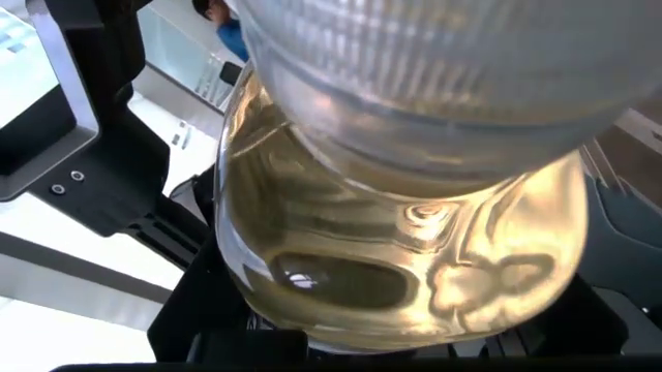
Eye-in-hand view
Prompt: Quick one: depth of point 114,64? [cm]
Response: Looks like 19.2 centimeters.

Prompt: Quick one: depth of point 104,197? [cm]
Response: Looks like 23.4 centimeters.

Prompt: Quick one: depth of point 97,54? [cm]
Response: Looks like 18.1 centimeters.

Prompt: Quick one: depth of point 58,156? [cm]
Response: Looks like 20.7 centimeters.

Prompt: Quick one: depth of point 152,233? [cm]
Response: Looks like 26.7 centimeters.

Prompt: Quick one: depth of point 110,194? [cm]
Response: Looks like 23.5 centimeters.

